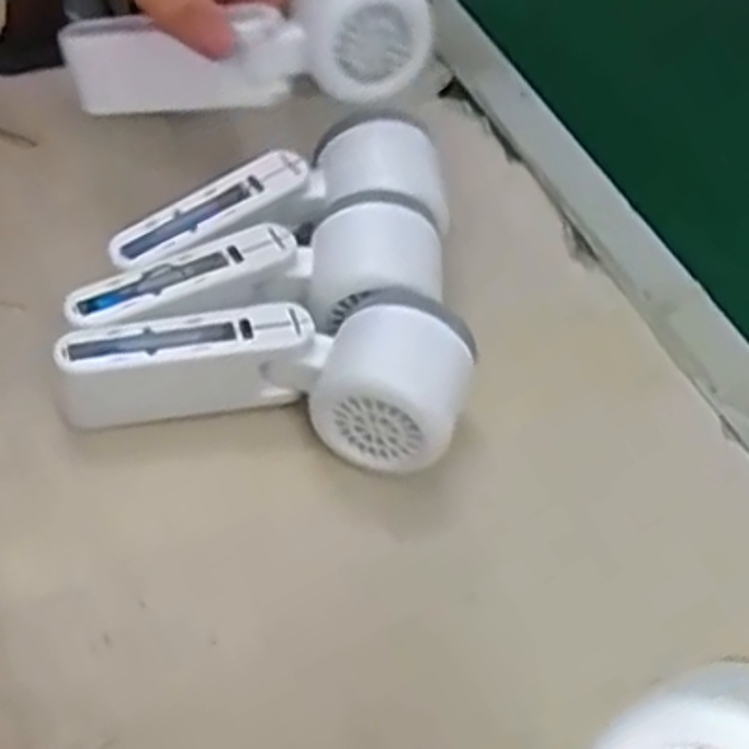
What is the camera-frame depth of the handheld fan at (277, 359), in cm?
44.7
